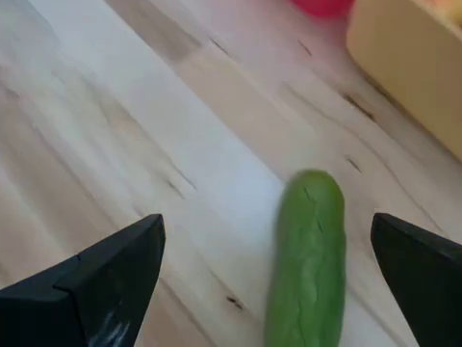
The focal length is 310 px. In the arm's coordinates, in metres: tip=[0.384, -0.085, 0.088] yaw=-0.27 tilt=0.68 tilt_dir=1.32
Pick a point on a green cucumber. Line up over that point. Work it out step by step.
Green cucumber: at (307, 255)
Where the gripper would land: (258, 252)
Gap right in the image ≈ 0.023 m
Gap up in the image ≈ -0.005 m
Image right, in the arm's axes = (cos(yaw), sin(yaw)) = (cos(-0.27), sin(-0.27)) = (0.964, -0.267)
Image up, in the arm's axes = (-sin(yaw), cos(yaw)) = (0.267, 0.964)
Move = gap right × image right + gap up × image up = 0.023 × (0.964, -0.267) + (-0.005) × (0.267, 0.964) = (0.021, -0.011) m
Goal = tip + move = (0.384, -0.085) + (0.021, -0.011) = (0.405, -0.096) m
Length of the move = √(0.021² + (-0.011)²) = 0.024 m
Lined up to begin with (within 0.02 m)? 0.024 ≥ 0.02, so no
